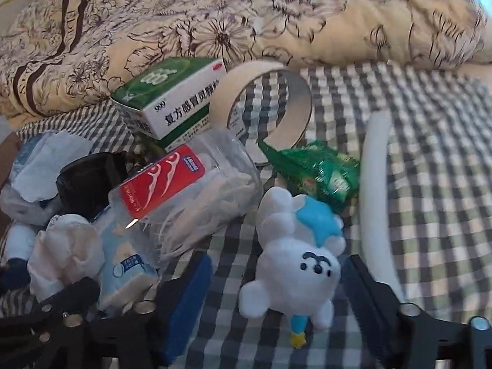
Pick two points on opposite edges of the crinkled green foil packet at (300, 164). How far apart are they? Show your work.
Real size ≈ 7.2 cm
Endpoints: (258, 146), (357, 190)
Size in the image = √((357 - 258)² + (190 - 146)²) = 108 px
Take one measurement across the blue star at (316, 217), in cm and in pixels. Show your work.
Real size ≈ 2.1 cm
Endpoints: (304, 201), (329, 235)
Size in the image = √((329 - 304)² + (235 - 201)²) = 42 px
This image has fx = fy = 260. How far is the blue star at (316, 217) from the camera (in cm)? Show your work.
Depth = focal length · real size / size in the image = 260 · 2.1 / 42 = 13.0 cm
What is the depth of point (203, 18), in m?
0.290
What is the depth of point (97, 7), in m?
0.441
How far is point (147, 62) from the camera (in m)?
0.304
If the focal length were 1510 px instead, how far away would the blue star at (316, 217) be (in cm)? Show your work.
Depth = focal length · real size / size in the image = 1510 · 2.1 / 42 = 75.5 cm
